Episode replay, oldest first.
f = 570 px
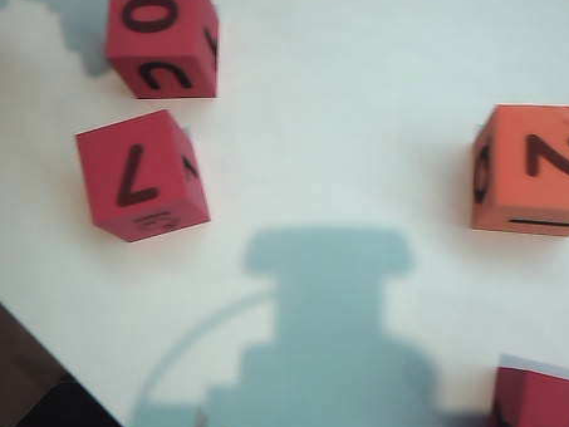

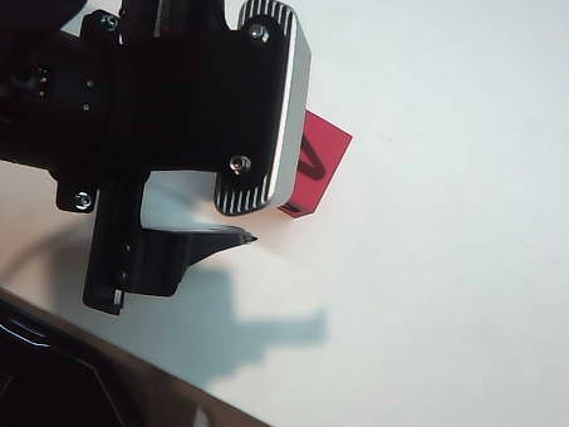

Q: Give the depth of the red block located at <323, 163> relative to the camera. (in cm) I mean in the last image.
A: Roughly 32.5 centimeters
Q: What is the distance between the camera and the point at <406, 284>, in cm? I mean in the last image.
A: Roughly 38.0 centimeters
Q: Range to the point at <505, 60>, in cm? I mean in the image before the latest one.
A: Roughly 33.8 centimeters
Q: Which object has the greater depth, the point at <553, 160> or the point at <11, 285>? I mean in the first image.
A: The point at <11, 285>
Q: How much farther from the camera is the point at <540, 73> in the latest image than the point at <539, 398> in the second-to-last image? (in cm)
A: 16.4 centimeters
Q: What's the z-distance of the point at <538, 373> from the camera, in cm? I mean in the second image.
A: Roughly 39.6 centimeters
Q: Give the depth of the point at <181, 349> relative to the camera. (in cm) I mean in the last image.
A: Roughly 34.8 centimeters
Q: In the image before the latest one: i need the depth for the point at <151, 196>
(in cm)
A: Roughly 28.5 centimeters
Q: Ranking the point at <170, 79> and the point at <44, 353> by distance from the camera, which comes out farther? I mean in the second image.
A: The point at <44, 353>
